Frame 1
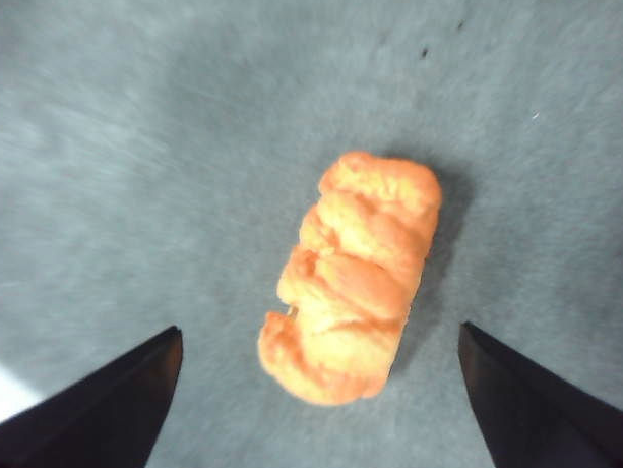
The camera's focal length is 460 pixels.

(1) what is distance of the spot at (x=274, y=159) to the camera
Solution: Approx. 9.9 inches
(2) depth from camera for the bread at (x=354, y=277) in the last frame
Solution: Approx. 7.4 inches
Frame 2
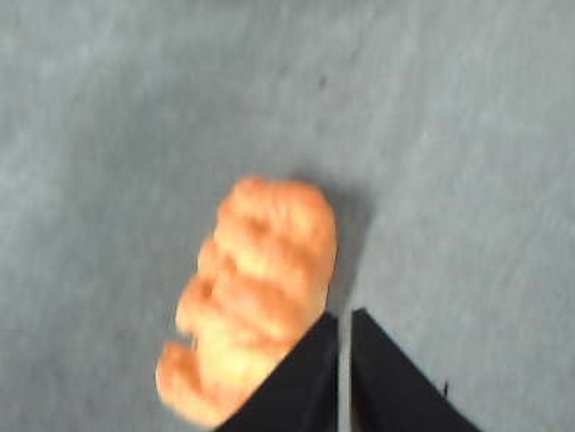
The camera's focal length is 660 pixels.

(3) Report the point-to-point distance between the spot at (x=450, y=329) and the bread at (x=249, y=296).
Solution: Approx. 3.5 inches
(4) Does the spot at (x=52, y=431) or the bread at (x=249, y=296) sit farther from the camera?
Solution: The spot at (x=52, y=431)
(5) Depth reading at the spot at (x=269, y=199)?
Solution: Approx. 11.9 inches
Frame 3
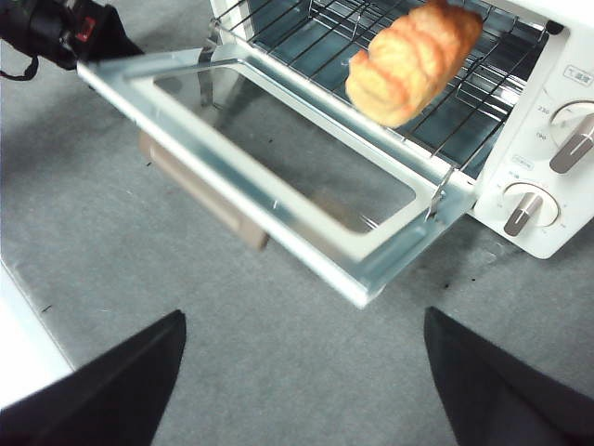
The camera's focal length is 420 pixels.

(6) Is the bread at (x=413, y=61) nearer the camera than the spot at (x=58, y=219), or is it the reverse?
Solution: The bread at (x=413, y=61)
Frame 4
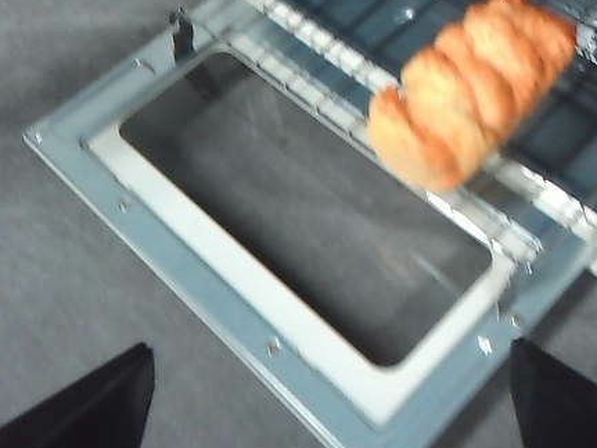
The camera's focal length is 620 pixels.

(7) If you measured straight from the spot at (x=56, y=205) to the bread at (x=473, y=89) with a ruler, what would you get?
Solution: Approx. 11.0 inches
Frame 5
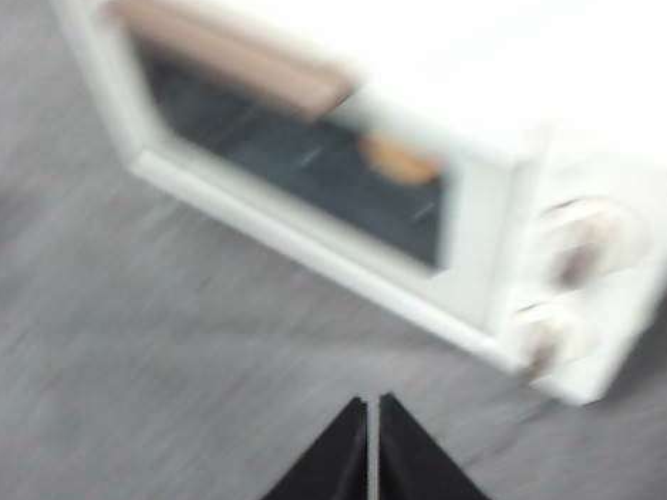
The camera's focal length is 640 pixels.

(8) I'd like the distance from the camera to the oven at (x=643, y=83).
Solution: Approx. 8.9 inches
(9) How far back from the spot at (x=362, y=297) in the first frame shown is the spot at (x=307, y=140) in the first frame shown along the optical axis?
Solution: Approx. 2.5 inches
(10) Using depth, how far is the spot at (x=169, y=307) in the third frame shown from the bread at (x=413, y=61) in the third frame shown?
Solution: Approx. 10.6 inches
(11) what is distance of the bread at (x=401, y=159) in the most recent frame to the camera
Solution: Approx. 13.5 inches
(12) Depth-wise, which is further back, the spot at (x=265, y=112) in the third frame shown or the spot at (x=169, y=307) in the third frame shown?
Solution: The spot at (x=265, y=112) in the third frame shown
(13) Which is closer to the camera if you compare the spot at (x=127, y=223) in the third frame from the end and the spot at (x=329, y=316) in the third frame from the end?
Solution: The spot at (x=329, y=316) in the third frame from the end
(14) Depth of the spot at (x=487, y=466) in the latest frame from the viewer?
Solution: Approx. 14.0 inches
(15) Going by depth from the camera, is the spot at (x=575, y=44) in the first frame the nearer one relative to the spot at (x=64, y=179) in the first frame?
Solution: Yes
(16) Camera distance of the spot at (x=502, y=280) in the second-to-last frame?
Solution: Approx. 13.0 inches
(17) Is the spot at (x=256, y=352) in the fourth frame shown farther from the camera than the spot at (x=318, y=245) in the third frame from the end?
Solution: Yes
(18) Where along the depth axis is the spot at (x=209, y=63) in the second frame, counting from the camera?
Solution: Approx. 14.8 inches
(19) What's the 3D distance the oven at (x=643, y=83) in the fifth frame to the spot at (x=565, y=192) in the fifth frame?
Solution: Approx. 1.9 inches
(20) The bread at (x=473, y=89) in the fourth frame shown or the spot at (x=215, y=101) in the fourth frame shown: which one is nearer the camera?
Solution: The bread at (x=473, y=89) in the fourth frame shown
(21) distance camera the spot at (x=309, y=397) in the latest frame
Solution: Approx. 15.5 inches
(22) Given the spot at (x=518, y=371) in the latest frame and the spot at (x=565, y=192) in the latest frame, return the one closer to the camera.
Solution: The spot at (x=565, y=192) in the latest frame
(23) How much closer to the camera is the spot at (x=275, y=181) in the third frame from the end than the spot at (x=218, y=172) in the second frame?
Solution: 2.4 inches
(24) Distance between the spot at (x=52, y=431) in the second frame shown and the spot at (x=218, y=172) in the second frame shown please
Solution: Approx. 5.8 inches
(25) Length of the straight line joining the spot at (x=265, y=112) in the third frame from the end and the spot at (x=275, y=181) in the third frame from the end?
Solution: Approx. 7.1 inches
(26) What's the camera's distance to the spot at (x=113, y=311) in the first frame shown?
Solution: Approx. 10.5 inches
